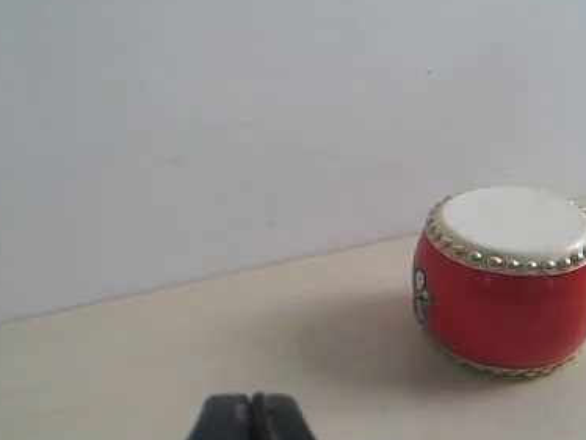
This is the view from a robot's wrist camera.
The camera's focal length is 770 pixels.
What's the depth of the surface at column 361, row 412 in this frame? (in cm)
55.5 cm
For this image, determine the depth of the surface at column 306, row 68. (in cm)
65.6 cm
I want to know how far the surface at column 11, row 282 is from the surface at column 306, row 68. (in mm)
312 mm
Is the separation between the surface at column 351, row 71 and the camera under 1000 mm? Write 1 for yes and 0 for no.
1
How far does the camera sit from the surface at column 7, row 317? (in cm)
66.8 cm
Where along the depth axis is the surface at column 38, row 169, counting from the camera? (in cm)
61.4 cm
